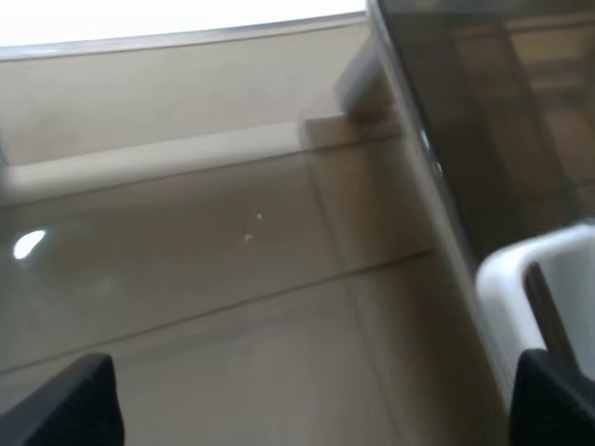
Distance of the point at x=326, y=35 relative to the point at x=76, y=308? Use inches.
Somewhere around 7.1in.

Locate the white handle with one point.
x=508, y=286

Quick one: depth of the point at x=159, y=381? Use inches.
It's 9.4in away.

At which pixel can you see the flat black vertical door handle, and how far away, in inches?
I'd need a view that shows the flat black vertical door handle, and this one doesn't.

